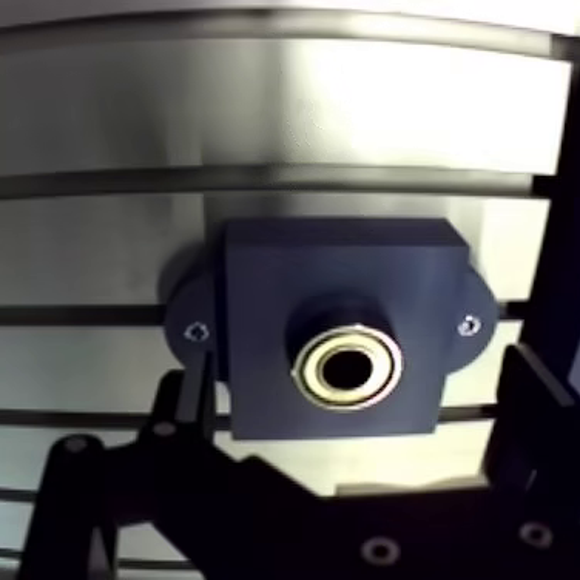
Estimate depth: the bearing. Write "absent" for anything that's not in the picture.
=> approx. 18.3 centimetres
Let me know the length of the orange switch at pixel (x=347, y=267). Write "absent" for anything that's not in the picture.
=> absent
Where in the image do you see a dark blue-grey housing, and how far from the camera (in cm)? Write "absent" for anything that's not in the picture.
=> (x=330, y=270), 17.5 centimetres
